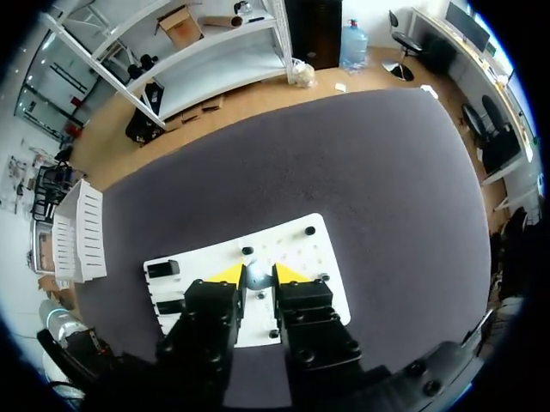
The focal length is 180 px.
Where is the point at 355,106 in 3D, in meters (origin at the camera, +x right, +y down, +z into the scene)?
(0.153, -0.157, 0.249)

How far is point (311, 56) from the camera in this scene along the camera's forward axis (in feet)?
3.490

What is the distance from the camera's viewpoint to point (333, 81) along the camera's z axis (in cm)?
113.4

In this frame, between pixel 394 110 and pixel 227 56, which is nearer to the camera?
pixel 394 110

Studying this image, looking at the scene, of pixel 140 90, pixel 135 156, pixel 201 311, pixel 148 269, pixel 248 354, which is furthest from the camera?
pixel 135 156

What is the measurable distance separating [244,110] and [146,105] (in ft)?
2.750

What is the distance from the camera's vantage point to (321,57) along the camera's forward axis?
3.521 ft

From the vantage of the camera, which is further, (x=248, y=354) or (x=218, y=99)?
(x=218, y=99)

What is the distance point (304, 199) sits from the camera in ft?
0.765

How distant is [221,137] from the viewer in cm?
28.2

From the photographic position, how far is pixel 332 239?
214 mm

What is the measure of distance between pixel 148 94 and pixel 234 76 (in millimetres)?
898

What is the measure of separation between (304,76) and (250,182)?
4.098ft

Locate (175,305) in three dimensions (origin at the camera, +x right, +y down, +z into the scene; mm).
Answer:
(-127, 151, 206)

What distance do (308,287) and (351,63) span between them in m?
1.710

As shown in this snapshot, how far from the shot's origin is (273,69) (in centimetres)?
107.4

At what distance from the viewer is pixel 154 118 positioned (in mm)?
1185
